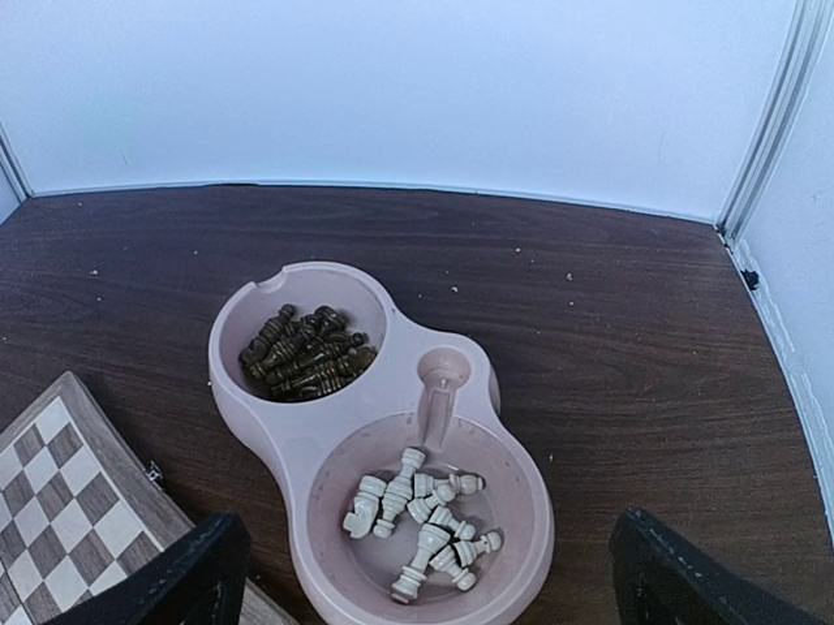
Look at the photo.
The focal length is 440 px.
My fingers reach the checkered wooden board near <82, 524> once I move 23 cm to the left, 13 cm down and 7 cm forward.
